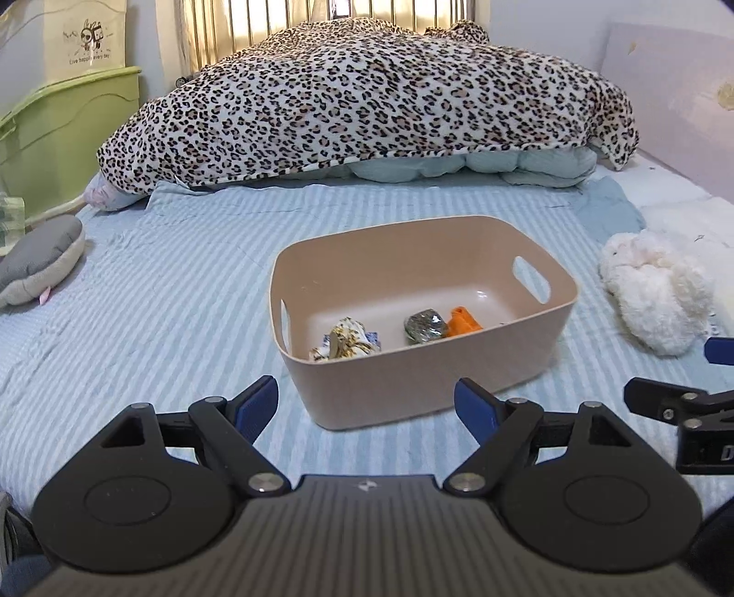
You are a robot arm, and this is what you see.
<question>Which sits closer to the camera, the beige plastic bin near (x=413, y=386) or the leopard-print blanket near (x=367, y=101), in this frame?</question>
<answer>the beige plastic bin</answer>
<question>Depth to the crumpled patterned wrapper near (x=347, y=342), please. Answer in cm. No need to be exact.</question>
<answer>37 cm</answer>
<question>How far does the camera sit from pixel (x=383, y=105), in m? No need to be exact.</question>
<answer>0.70 m</answer>
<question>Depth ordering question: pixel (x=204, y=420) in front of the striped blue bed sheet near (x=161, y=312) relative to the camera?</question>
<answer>yep</answer>
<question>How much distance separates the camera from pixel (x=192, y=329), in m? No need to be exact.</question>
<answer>0.44 m</answer>
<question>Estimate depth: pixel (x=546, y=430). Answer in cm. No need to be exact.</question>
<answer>9 cm</answer>
